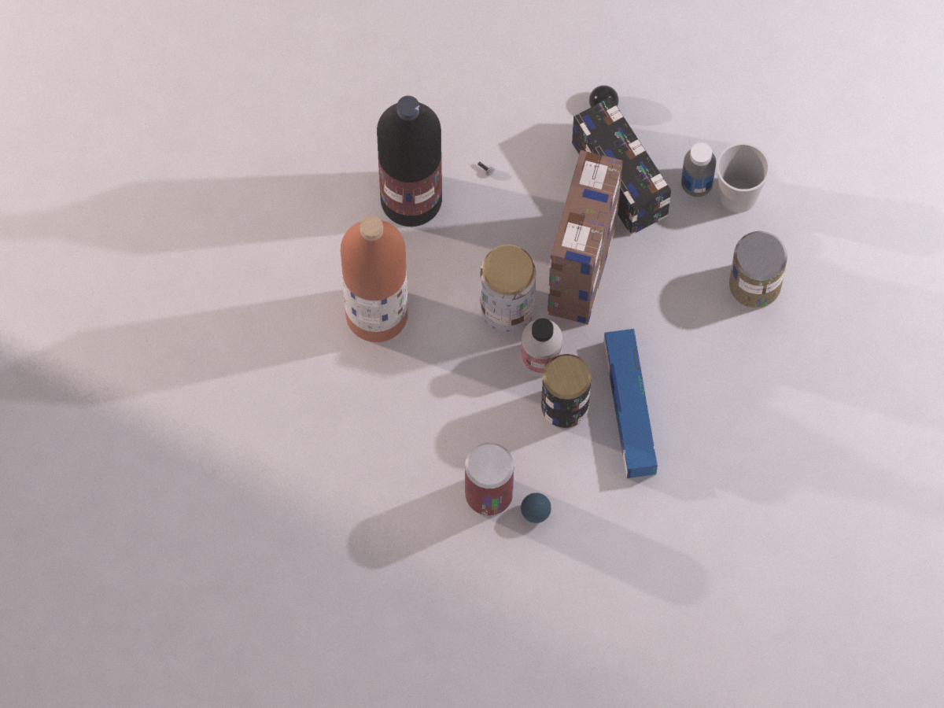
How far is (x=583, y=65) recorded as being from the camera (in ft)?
17.795

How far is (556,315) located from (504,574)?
0.388 metres

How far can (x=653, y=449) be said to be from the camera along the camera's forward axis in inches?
203.58

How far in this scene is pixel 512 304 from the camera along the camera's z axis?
517.4cm

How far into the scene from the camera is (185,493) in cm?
518.6

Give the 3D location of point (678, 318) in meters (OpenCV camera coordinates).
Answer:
(0.290, -0.049, 5.281)

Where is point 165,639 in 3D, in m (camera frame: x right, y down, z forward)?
(-0.417, 0.389, 5.109)

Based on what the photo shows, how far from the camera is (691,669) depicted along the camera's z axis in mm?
5096

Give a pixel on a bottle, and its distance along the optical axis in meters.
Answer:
[540,344], 5.165 meters

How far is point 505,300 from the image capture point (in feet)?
16.930

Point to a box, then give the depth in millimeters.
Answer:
(637, 165), 5265 millimeters

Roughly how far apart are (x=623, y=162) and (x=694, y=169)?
0.101 meters

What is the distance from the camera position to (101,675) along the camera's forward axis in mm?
5091

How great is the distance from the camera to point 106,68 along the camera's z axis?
5.421m

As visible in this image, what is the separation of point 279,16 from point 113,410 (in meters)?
0.647

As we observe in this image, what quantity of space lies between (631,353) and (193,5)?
0.838 metres
